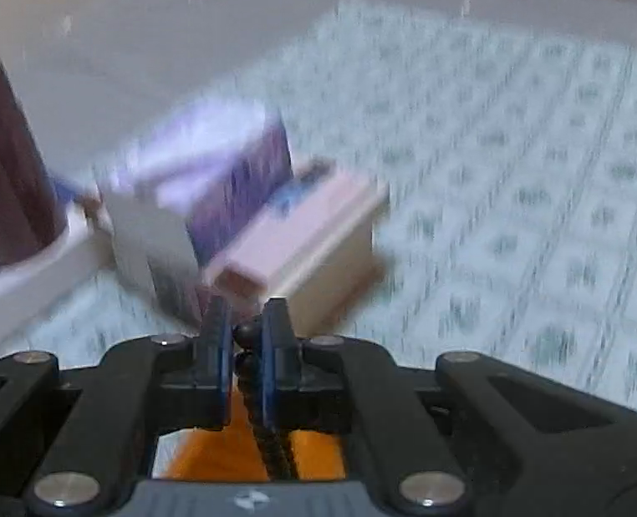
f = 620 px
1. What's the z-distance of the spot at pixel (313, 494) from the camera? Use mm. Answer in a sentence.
Relative to the camera, the spot at pixel (313, 494) sits at a depth of 65 mm.
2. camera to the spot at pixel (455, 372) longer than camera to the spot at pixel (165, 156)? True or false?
False
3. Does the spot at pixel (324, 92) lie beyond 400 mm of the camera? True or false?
True
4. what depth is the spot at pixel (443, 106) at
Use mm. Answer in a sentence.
The camera depth at the spot at pixel (443, 106) is 821 mm.
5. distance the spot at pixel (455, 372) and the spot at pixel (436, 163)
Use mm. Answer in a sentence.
The actual distance between the spot at pixel (455, 372) and the spot at pixel (436, 163) is close to 644 mm.
